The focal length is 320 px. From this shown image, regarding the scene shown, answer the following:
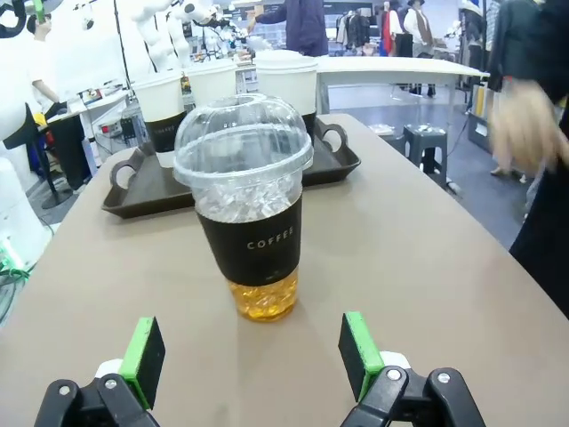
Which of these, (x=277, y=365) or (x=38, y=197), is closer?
(x=277, y=365)

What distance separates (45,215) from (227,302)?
9.748 ft

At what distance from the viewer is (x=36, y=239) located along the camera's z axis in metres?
0.587

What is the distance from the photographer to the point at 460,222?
1.156ft

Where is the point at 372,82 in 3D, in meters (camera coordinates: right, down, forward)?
(0.500, -0.796, 1.685)

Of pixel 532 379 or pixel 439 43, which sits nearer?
pixel 532 379

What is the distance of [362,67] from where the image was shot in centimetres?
163.1

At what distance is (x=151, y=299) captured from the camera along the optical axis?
298 mm

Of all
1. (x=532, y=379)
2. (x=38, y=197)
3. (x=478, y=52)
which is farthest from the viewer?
(x=478, y=52)

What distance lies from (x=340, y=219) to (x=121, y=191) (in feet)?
1.145

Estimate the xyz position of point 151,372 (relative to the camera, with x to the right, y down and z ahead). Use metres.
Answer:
(-0.048, 0.055, 0.101)

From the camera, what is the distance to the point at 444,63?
1.833 m

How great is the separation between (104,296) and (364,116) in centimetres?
388.2

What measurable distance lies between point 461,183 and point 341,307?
232.9cm

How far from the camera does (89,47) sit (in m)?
1.785

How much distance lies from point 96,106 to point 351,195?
2060 millimetres

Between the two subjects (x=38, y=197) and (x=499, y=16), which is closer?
(x=499, y=16)

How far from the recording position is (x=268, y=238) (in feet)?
0.684

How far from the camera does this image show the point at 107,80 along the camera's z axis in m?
1.950

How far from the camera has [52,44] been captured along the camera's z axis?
5.732 ft

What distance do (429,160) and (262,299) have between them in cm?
220.6

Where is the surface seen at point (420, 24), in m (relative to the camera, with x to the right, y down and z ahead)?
(2.037, -2.964, 3.915)

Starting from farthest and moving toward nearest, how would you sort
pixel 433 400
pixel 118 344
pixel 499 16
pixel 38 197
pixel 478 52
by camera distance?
pixel 478 52
pixel 38 197
pixel 499 16
pixel 118 344
pixel 433 400
